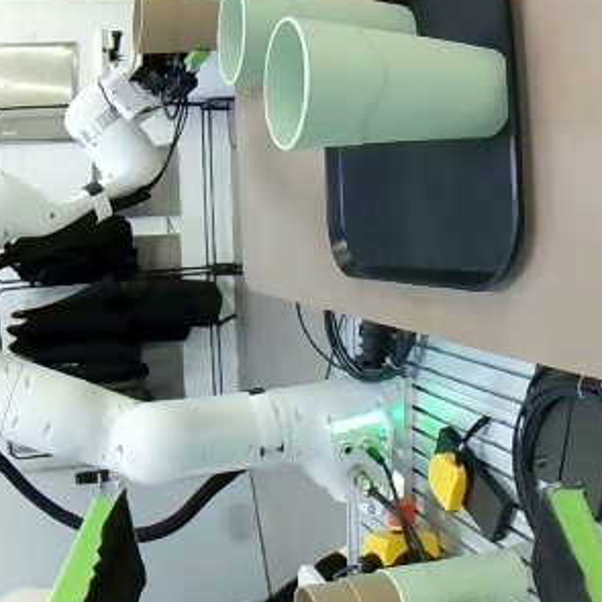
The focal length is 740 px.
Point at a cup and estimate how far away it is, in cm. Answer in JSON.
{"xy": [343, 86], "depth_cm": 43.9}
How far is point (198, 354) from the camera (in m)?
4.289
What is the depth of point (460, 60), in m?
0.482
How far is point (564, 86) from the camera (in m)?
0.442
